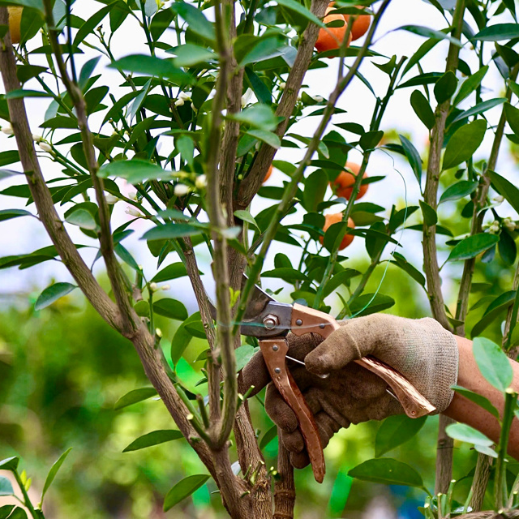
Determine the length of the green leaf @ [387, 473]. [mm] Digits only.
65
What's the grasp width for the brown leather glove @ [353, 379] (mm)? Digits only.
94
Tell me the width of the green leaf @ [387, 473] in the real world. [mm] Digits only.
24
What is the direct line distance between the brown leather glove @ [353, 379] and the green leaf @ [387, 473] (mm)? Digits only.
101
